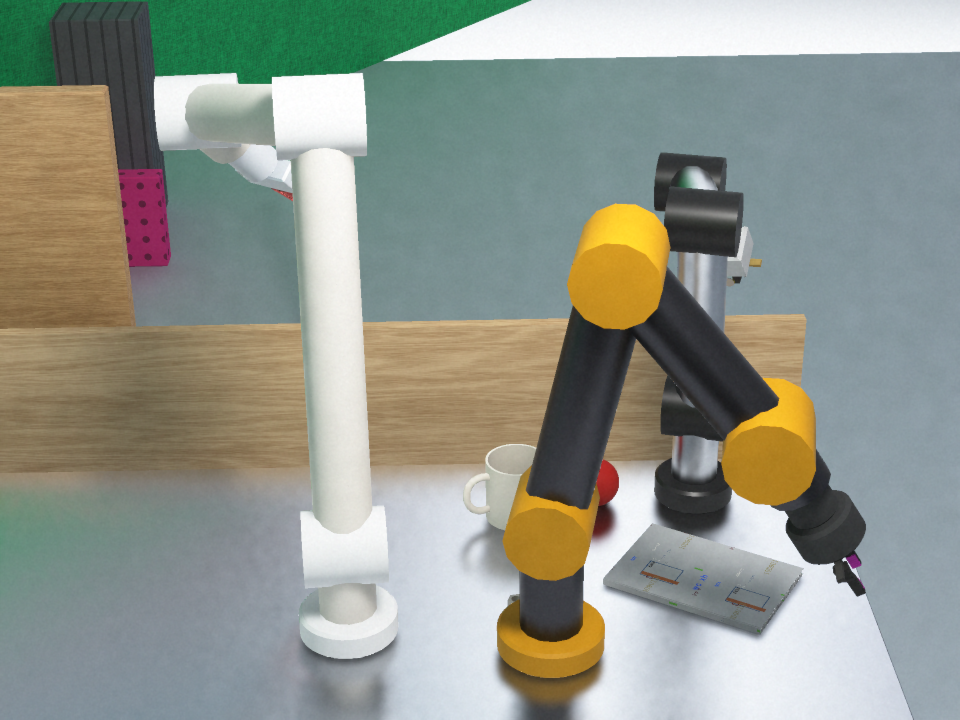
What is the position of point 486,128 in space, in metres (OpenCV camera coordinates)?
(0.022, -0.787, 5.782)

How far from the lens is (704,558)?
2197 millimetres

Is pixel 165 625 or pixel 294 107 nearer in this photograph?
pixel 294 107

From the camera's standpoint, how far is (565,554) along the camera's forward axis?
1922 millimetres

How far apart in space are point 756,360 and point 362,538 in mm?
822

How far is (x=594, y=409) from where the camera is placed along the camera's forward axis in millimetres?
1850

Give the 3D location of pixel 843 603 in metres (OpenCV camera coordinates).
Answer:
(0.454, 0.304, 2.123)

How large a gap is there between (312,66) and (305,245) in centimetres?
435.3

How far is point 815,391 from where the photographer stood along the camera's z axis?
4.121 metres

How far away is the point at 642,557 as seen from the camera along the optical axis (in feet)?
7.220

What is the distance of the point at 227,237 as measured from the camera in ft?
16.350

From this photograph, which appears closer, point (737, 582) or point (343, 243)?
point (343, 243)

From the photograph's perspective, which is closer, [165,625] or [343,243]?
[343,243]

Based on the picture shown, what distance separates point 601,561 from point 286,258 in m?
2.785

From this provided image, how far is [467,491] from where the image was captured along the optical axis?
2253 millimetres

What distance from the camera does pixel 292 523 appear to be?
7.537 ft

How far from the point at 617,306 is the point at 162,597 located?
0.753m
